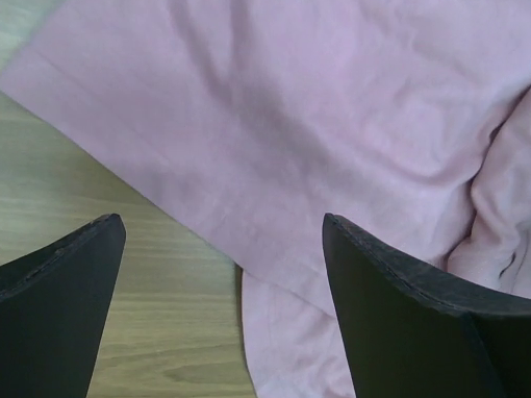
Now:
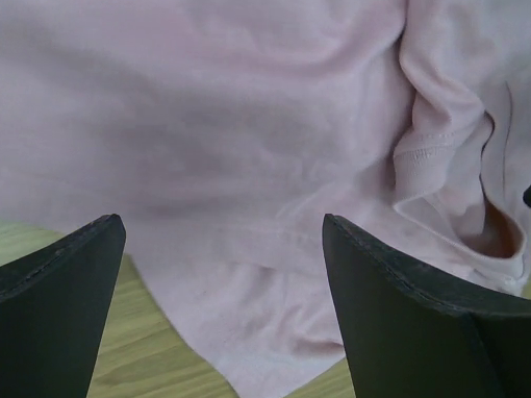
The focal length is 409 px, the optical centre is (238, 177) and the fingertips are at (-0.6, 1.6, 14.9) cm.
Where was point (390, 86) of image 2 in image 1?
[459, 207]
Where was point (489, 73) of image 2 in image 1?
[524, 219]
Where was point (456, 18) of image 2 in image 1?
[516, 175]
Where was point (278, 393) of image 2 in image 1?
out of view
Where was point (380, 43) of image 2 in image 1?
[463, 176]
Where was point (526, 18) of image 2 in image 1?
out of view
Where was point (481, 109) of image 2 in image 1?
[518, 242]
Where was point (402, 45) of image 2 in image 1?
[474, 182]
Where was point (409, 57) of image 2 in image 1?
[480, 192]
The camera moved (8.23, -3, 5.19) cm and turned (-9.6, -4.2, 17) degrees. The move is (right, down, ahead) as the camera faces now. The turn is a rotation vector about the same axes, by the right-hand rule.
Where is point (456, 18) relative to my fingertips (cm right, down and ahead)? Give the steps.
In image 1: (516, 175)
Lens distortion: small
With the camera's turn undone = (516, 175) rotated by (9.6, 4.2, -17) degrees = (548, 11)
Shift in x = 548 - 456 = 92 px
Pixels from centre = 548 - 238 = 310 px
Depth = (focal length * move right - pixels from centre * move ahead) / shift = (409 * 8.23 - 310 * 5.19) / 92 = (3366.07 - 1608.9) / 92 = 1757.17 / 92 = 19.1 cm
Right of the camera = (x - centre x) * depth / focal length = (456 - 238) * 19.1 / 409 = 10.2 cm
Down from the camera = (y - centre y) * depth / focal length = (18 - 177) * 19.1 / 409 = -7.4 cm
From the fingertips = (right, down, depth) - fingertips = (10.2, -7.4, 19.1) - (-0.6, 1.6, 14.9) = (10.8, -9.0, 4.2) cm
Between the fingers? no
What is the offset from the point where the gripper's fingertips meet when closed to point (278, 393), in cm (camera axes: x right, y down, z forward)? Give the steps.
In image 1: out of view, so can't triangulate
Depth by eye ≈ 26.0 cm
Right of the camera = (x - centre x) * depth / focal length = (278 - 238) * 26.0 / 409 = 2.5 cm
Down from the camera = (y - centre y) * depth / focal length = (393 - 177) * 26.0 / 409 = 13.7 cm
From the fingertips = (right, down, depth) - fingertips = (2.5, 13.7, 26.0) - (-0.6, 1.6, 14.9) = (3.1, 12.1, 11.1) cm
Between the fingers? no
